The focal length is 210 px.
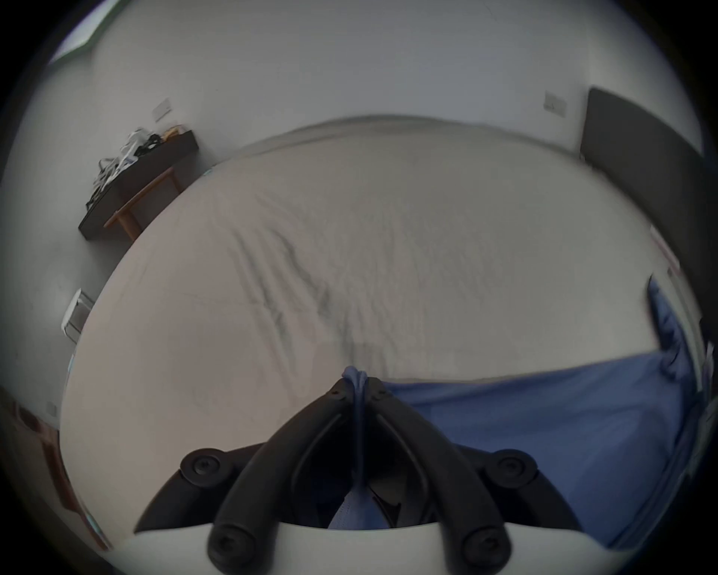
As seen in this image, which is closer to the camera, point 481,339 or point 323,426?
point 323,426

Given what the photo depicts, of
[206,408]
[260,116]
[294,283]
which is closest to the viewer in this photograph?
[206,408]

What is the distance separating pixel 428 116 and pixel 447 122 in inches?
4.16

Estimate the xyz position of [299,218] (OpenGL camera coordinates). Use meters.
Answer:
(-0.084, 0.099, -0.281)

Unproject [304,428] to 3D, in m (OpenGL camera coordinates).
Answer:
(-0.020, -0.051, -0.065)

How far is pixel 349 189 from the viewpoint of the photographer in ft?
1.046

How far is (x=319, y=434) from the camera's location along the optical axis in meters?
0.064

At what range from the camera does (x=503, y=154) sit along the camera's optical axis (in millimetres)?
428

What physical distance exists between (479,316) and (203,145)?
58.08 inches

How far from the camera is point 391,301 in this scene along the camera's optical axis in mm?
181

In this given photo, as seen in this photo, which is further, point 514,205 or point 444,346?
point 514,205

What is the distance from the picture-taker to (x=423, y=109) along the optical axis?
724mm

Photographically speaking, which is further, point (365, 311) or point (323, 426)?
point (365, 311)

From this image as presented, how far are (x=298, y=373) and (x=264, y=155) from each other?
2.416 feet

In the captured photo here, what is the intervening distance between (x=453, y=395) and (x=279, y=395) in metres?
0.125

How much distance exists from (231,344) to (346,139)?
645 mm

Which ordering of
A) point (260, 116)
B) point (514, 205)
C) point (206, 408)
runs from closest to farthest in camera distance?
point (206, 408) → point (514, 205) → point (260, 116)

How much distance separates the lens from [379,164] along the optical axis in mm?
381

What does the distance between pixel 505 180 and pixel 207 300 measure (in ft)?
1.725

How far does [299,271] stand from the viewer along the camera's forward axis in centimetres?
21.6

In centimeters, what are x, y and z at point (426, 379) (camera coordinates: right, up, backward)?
(4.8, -6.5, -13.9)

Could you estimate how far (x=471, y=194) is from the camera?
283mm

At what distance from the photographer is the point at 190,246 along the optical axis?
0.290 m
